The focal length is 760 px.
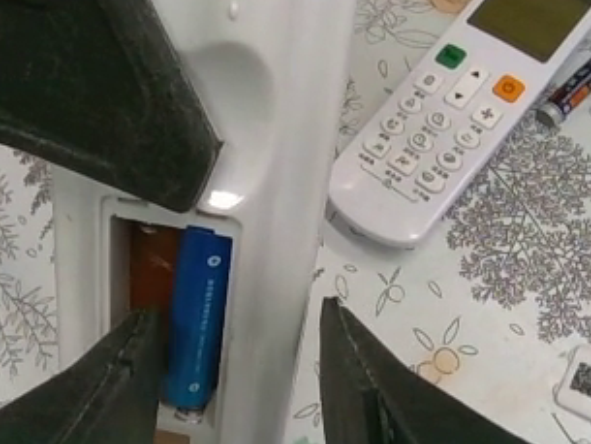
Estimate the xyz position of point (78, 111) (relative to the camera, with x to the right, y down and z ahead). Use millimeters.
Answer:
(-32, -16, 109)

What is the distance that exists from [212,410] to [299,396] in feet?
0.47

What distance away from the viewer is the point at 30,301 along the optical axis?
0.32 meters

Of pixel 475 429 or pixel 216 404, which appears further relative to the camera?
pixel 216 404

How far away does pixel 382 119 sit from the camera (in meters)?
0.30

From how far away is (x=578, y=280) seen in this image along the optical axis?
0.947 ft

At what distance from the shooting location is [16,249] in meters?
0.32

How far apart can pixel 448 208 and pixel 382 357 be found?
0.593 feet

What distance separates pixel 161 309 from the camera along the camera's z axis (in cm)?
14.1

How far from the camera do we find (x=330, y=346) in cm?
12.9

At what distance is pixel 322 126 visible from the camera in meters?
0.12

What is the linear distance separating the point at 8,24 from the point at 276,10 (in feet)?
0.12

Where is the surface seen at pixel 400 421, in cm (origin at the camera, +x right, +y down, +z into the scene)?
(1.2, 2.3, 9.0)

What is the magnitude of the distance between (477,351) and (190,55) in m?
0.20

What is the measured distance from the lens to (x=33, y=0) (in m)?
0.10

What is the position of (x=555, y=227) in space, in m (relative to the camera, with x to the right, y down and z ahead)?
(0.099, 0.002, 0.297)

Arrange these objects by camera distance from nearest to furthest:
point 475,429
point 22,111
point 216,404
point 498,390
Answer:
point 475,429, point 22,111, point 216,404, point 498,390

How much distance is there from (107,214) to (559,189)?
21.9 cm

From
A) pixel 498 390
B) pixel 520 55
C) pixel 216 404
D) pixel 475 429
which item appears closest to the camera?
pixel 475 429

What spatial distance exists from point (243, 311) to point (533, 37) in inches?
8.50

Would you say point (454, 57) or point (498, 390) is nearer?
point (498, 390)

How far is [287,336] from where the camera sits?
0.456 feet

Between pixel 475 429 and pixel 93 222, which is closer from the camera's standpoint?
pixel 475 429
